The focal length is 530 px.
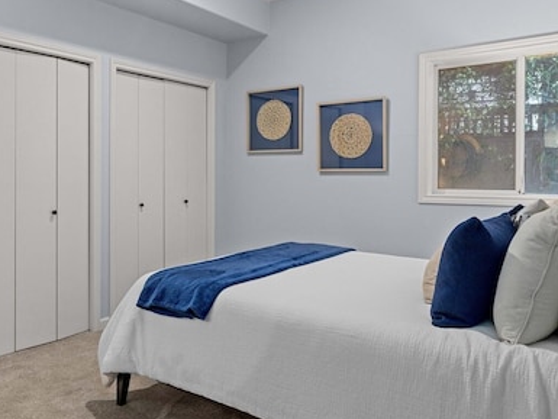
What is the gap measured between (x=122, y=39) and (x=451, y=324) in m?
3.04

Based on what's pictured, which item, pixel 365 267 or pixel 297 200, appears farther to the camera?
pixel 297 200

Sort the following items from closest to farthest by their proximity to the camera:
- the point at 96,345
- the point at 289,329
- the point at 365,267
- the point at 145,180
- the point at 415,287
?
the point at 289,329, the point at 415,287, the point at 365,267, the point at 96,345, the point at 145,180

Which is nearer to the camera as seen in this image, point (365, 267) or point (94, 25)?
point (365, 267)

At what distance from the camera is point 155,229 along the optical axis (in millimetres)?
4251

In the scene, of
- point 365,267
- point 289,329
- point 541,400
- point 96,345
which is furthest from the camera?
point 96,345

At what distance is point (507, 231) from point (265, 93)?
2920 mm

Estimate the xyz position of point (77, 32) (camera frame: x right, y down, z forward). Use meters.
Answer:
(-1.37, -1.20, 3.42)

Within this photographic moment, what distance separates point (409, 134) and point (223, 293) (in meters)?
2.31

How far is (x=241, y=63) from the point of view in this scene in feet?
15.5

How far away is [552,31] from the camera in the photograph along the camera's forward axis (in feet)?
11.4

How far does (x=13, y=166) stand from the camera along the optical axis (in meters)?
3.13

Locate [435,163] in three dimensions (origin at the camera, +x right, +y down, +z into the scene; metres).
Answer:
(1.10, -0.34, 3.95)

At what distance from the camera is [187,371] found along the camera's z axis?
7.28ft

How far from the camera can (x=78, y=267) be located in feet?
11.8

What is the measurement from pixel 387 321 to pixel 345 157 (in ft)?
8.12

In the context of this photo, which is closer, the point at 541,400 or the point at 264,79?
the point at 541,400

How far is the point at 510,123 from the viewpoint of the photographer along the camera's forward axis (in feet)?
12.3

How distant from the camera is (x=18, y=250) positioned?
3204 millimetres

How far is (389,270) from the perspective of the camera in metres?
2.83

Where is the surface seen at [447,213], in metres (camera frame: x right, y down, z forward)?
(1.15, 0.02, 3.87)

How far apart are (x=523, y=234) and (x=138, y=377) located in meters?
2.08

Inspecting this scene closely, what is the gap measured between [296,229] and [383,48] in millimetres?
1574
